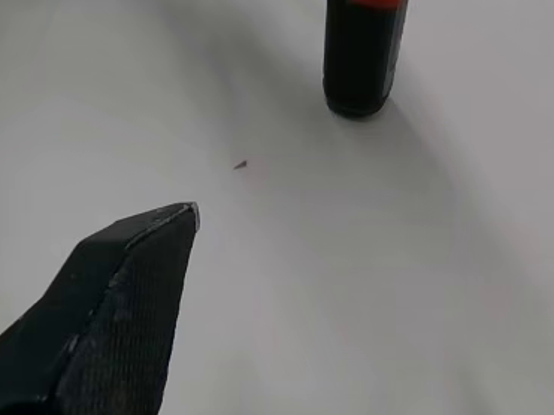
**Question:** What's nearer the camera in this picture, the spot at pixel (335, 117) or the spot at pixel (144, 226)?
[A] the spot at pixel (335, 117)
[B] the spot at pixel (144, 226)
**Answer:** [B] the spot at pixel (144, 226)

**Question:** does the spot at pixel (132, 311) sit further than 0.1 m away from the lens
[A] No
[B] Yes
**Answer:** [A] No

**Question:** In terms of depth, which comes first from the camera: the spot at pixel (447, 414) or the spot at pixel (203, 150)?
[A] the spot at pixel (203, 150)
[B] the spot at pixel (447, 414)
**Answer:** [B] the spot at pixel (447, 414)

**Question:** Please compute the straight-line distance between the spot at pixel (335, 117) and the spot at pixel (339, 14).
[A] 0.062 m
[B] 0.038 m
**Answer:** [A] 0.062 m

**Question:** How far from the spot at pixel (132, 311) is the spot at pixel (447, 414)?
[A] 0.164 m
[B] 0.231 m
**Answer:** [A] 0.164 m

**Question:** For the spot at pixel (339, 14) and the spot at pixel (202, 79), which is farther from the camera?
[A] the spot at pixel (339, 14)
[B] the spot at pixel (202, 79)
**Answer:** [B] the spot at pixel (202, 79)

